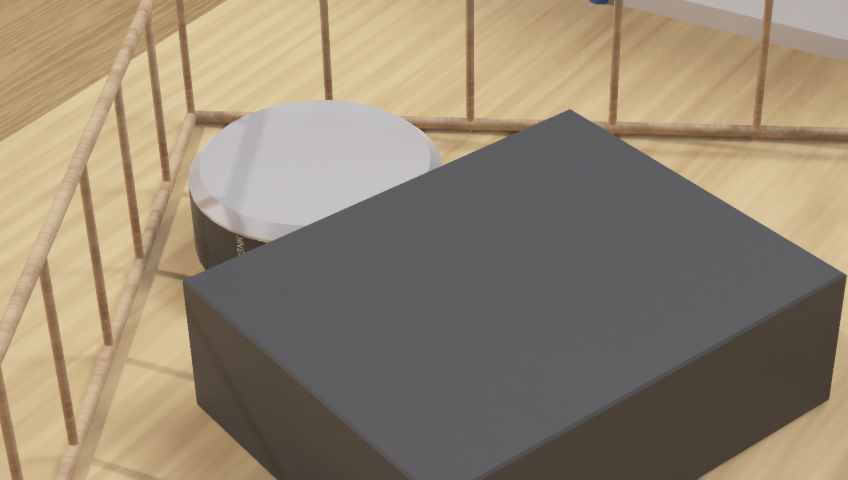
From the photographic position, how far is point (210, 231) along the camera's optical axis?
592 mm

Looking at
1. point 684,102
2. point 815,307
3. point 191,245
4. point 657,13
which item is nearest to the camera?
point 815,307

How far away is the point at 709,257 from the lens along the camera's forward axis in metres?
0.535

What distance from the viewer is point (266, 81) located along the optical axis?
28.31 inches

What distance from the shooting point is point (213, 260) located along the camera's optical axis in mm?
599

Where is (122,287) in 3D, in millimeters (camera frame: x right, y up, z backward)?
(-101, -16, -610)

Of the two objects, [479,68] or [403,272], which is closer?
[403,272]

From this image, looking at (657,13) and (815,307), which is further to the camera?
(657,13)

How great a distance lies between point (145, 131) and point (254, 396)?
0.651 ft

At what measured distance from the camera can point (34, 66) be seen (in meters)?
2.371

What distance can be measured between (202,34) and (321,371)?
290 mm

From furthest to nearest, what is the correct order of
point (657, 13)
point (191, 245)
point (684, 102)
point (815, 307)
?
1. point (657, 13)
2. point (684, 102)
3. point (191, 245)
4. point (815, 307)

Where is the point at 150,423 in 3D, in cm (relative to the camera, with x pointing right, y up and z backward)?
(-8.3, -5.6, -55.3)

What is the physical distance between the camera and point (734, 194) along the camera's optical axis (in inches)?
25.51

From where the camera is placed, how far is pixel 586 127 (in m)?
0.595

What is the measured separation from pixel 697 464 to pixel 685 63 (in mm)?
243

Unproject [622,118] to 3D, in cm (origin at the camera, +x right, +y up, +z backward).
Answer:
(7.5, 4.6, -69.1)

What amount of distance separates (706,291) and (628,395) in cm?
5.2

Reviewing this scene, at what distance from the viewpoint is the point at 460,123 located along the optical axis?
0.683 metres

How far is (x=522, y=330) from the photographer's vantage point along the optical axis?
0.508 metres

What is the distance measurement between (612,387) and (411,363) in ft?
0.181

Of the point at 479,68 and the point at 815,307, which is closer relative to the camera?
the point at 815,307

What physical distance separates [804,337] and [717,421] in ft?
0.120
